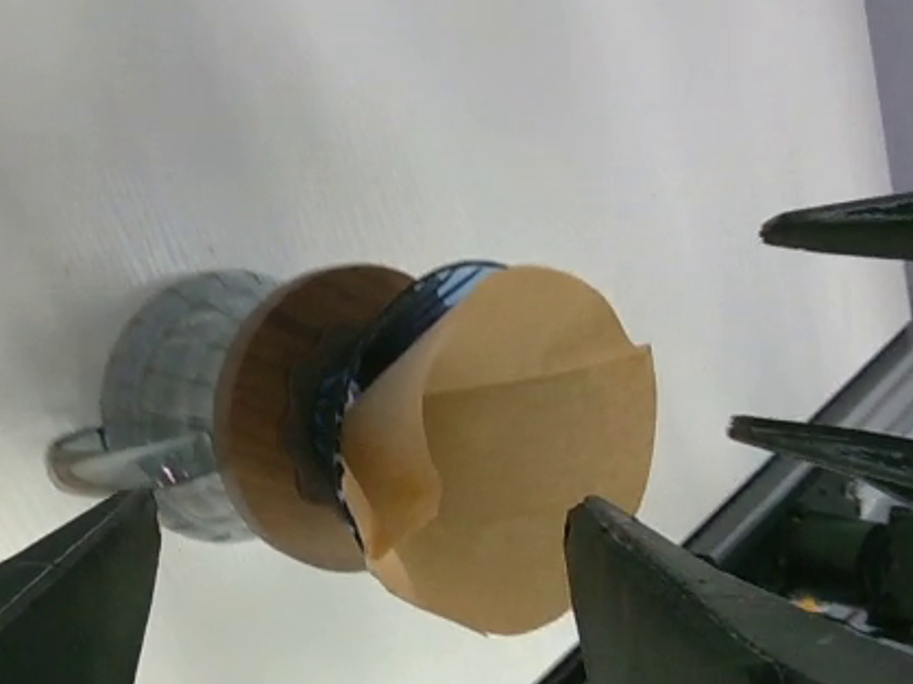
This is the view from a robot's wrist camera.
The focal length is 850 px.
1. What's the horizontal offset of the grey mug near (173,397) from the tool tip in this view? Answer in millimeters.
Looks like 62 millimeters to the left.
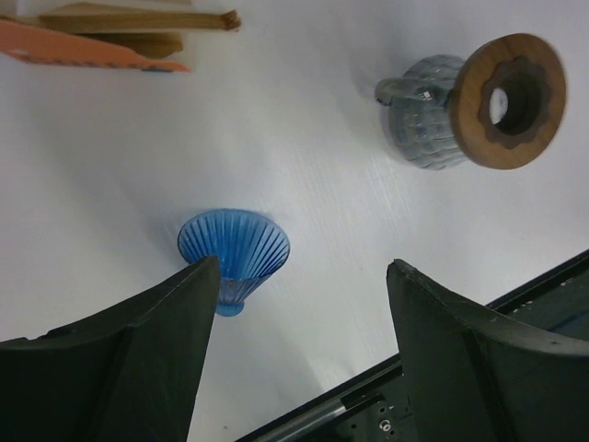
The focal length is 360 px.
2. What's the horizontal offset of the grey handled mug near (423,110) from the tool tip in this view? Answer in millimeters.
Looks like 102 millimeters to the right.
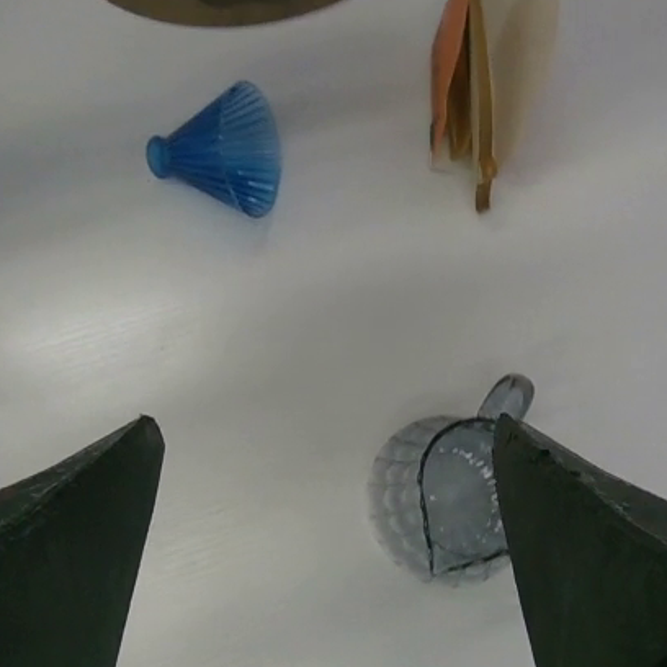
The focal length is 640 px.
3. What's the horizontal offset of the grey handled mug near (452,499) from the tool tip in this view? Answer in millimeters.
Looks like 63 millimeters to the right.
